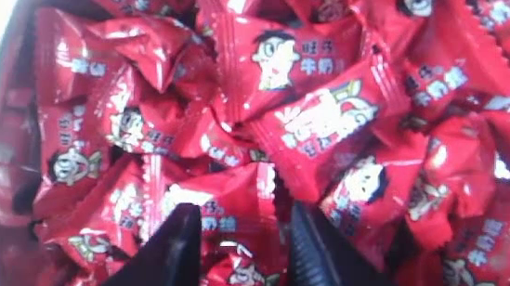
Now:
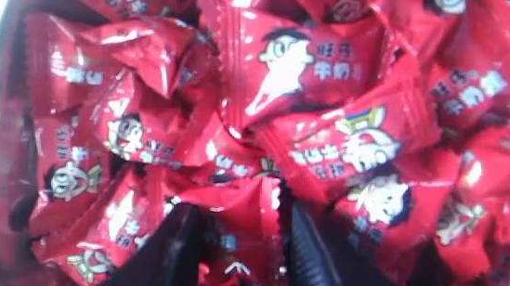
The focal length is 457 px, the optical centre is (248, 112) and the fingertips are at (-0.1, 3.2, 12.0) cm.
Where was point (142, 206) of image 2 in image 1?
[144, 191]
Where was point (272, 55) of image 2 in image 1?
[263, 55]
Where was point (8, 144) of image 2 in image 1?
[13, 132]
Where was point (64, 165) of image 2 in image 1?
[67, 151]
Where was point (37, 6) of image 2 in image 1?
[47, 1]
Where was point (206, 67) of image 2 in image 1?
[200, 65]
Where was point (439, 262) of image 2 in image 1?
[409, 234]
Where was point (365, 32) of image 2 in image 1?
[345, 30]
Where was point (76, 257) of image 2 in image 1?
[77, 238]
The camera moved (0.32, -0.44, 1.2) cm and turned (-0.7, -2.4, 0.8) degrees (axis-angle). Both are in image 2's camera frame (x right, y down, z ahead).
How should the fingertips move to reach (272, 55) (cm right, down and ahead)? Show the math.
Same point in image 1: (263, 55)
Lens distortion: small
With the camera's turn undone = (263, 55) rotated by (0.7, 2.4, -0.8) degrees = (281, 49)
Parallax in x = 281 - 272 = 9 px, too small to triangulate
Depth ≈ 10.7 cm
Right of the camera = (x - centre x) × depth / focal length = (272 - 248) × 10.7 / 457 = 0.6 cm
Down from the camera = (y - centre y) × depth / focal length = (55 - 112) × 10.7 / 457 = -1.3 cm
From the fingertips = (right, down, depth) - fingertips = (0.6, -1.3, 10.7) - (-0.1, 3.2, 12.0) = (0.7, -4.5, -1.3) cm
Would the fingertips close on that exact spot? no
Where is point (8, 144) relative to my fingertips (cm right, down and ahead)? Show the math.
Same point in image 1: (13, 132)
Lens distortion: small
With the camera's turn undone = (13, 132) rotated by (0.7, 2.4, -0.8) degrees = (37, 129)
Parallax in x = 37 - 8 = 29 px
Pixels from centre = 37 - 248 = -211 px
Depth = (focal length × move right - pixels from centre × move ahead) / parallax = (457 × 0.32 - (-211) × 1.2) / 29 = (146.24 - (-253.2)) / 29 = 399.44 / 29 = 13.8 cm
Right of the camera = (x - centre x) × depth / focal length = (8 - 248) × 13.8 / 457 = -7.2 cm
Down from the camera = (y - centre y) × depth / focal length = (144 - 112) × 13.8 / 457 = 1.0 cm
From the fingertips = (right, down, depth) - fingertips = (-7.2, 1.0, 13.8) - (-0.1, 3.2, 12.0) = (-7.1, -2.2, 1.8) cm
Would the fingertips close on that exact spot? no
